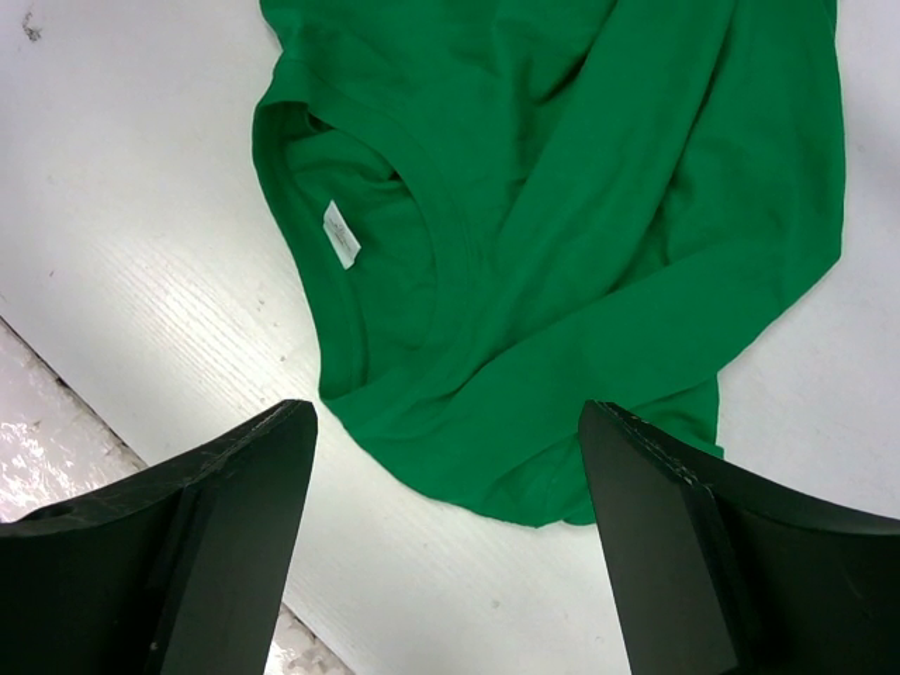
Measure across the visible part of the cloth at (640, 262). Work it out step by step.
True span ≈ 29.2 cm
Opposite edges: (297, 262), (833, 262)
Span in pixels = 833 − 297 = 536 px
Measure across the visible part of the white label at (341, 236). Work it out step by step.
True span ≈ 3.2 cm
Opposite edges: (327, 208), (354, 261)
Span in pixels = √((354 − 327)² + (261 − 208)²) = 59 px
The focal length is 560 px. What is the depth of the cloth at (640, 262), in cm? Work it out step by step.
Distance from the camera = focal length × true span ÷ span in pixels = 560 × 29.2 ÷ 536 = 30.5 cm
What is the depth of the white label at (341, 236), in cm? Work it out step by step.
Distance from the camera = focal length × true span ÷ span in pixels = 560 × 3.2 ÷ 59 = 30.4 cm
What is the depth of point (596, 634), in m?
0.325
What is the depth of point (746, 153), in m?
0.273
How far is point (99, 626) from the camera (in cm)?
6.1
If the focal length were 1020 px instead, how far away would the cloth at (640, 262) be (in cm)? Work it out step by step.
Distance from the camera = focal length × true span ÷ span in pixels = 1020 × 29.2 ÷ 536 = 55.6 cm
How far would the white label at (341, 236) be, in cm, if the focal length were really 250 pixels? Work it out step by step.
Distance from the camera = focal length × true span ÷ span in pixels = 250 × 3.2 ÷ 59 = 13.6 cm
